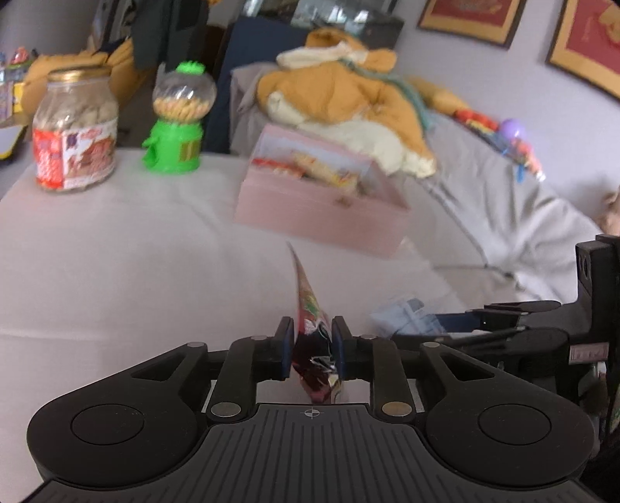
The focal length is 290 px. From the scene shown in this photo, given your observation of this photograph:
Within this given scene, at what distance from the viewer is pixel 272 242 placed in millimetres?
310

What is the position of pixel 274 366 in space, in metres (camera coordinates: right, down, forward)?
(-0.012, 0.038, 0.094)

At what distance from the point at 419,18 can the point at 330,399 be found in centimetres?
207.3

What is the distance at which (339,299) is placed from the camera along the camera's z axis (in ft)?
0.903

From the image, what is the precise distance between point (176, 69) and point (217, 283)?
0.952ft

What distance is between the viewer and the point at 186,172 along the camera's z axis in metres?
0.365

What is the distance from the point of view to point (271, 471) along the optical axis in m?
0.042

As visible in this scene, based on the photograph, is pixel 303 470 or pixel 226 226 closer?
pixel 303 470

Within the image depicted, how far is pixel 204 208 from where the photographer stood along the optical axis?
0.316 metres

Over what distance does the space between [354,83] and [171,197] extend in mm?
961

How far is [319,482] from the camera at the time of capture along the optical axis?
0.040 metres

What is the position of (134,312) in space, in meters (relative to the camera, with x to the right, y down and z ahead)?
(-0.131, 0.042, 0.185)

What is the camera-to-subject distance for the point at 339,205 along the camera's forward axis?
0.313 m

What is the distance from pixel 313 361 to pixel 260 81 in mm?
1307

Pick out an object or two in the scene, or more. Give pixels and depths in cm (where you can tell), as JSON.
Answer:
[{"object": "desk", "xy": [116, 252], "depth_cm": 22.0}, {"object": "red snack packet", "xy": [310, 310]}]

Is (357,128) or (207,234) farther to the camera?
(357,128)

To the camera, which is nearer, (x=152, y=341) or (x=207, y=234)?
(x=152, y=341)

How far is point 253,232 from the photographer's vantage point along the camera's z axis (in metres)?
0.311
